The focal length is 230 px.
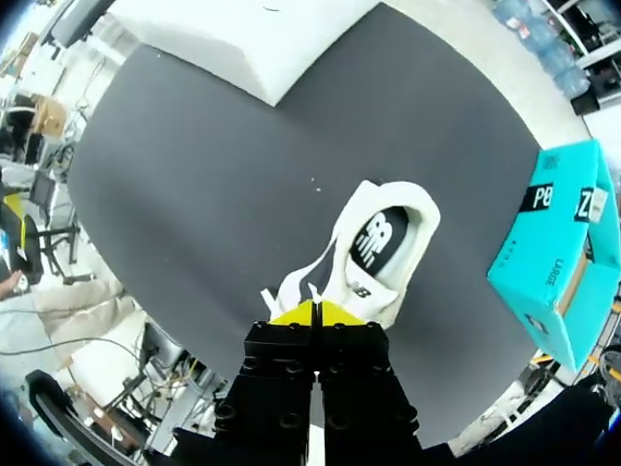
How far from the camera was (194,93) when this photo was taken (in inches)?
10.78

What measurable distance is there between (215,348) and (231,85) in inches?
16.06

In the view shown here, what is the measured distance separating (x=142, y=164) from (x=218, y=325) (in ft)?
0.928

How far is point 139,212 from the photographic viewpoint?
0.300 meters

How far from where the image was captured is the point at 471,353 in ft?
1.004

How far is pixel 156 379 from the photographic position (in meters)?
0.800

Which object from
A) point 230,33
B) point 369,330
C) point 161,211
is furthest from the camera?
point 161,211

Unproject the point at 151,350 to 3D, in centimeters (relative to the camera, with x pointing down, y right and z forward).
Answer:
(54.8, -72.7, 77.2)

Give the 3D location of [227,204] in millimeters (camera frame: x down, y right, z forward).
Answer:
(-37, -111, 292)

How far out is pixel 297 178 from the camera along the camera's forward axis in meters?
0.284

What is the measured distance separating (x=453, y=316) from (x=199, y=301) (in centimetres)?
39.3

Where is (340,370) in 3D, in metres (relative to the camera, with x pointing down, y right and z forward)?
(0.047, 0.010, 0.068)

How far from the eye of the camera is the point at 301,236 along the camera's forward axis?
0.960ft

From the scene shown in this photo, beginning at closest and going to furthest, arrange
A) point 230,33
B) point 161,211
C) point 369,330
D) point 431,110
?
point 369,330 < point 230,33 < point 431,110 < point 161,211

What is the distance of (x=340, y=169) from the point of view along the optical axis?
0.921 feet

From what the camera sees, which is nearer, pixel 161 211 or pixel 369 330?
pixel 369 330

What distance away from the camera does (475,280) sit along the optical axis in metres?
0.291

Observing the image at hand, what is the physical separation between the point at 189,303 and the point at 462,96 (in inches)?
21.26

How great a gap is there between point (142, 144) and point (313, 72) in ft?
0.971

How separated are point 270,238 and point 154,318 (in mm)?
273

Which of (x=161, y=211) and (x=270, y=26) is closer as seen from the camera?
(x=270, y=26)

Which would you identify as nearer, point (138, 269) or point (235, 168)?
point (235, 168)

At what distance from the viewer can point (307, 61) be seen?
0.244m
